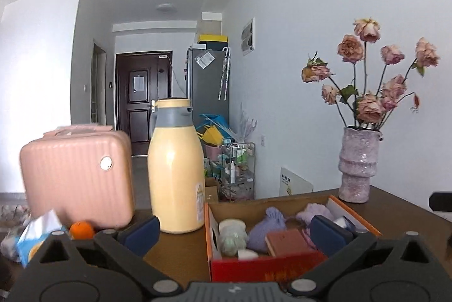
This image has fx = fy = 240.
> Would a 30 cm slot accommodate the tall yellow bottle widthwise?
yes
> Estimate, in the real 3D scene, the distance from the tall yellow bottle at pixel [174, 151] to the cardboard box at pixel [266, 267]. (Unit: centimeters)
I'd say 31.1 cm.
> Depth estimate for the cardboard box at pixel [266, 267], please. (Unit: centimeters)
I'd estimate 35.1 cm.
